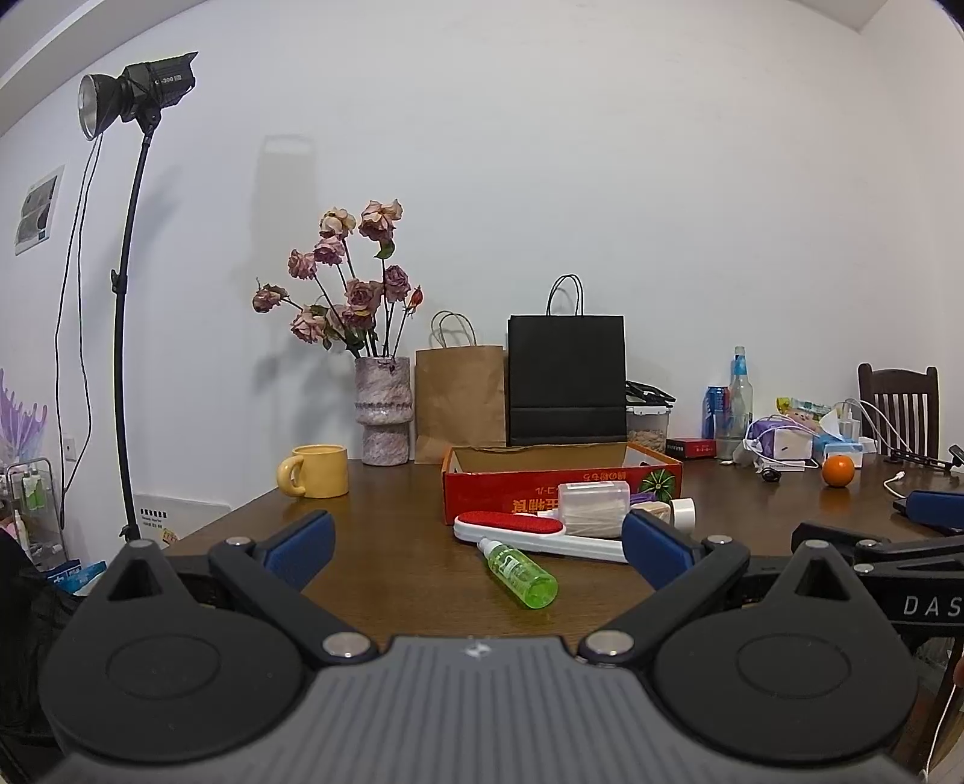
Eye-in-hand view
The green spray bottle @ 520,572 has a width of 3 centimeters.
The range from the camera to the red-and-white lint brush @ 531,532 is 46 centimeters.
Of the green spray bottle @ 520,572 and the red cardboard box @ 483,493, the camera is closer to the green spray bottle.
